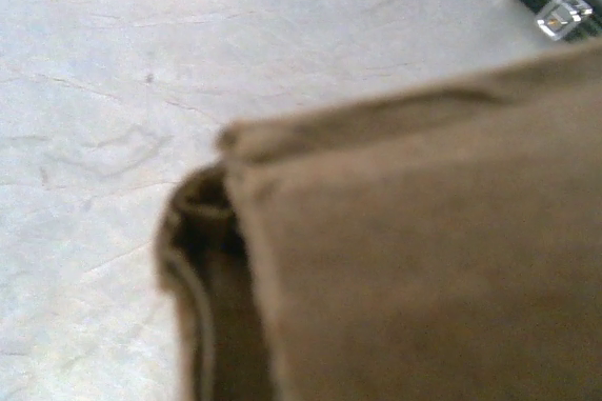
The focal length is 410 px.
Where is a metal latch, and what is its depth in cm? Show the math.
Location: (566, 8)
Edges: (549, 2), (575, 27)
Size in pixels = √((575 - 549)² + (27 - 2)²) = 36 px
Physical size ≈ 2.6 cm
Depth = focal length · physical size / size in pixels = 410 · 2.6 / 36 = 29.6 cm
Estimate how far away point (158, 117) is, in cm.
32.6
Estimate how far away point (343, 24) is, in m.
0.33
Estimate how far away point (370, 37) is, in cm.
32.8
